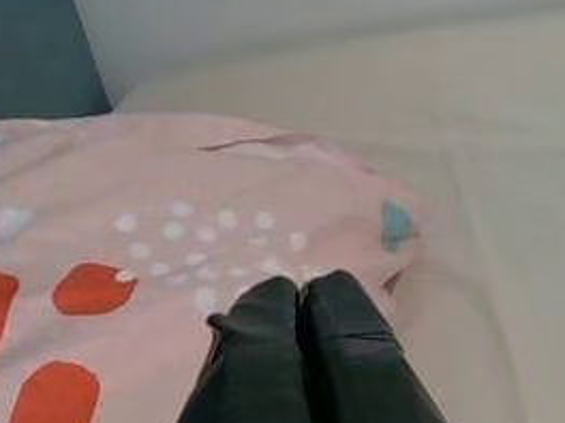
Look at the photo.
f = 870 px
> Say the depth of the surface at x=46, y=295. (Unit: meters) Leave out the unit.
0.436
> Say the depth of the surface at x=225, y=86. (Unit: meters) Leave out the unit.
0.952
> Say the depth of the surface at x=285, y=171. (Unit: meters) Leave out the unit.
0.577
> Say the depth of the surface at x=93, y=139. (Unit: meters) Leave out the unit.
0.580
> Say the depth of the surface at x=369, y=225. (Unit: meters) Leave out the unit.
0.573
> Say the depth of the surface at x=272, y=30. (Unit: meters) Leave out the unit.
0.975
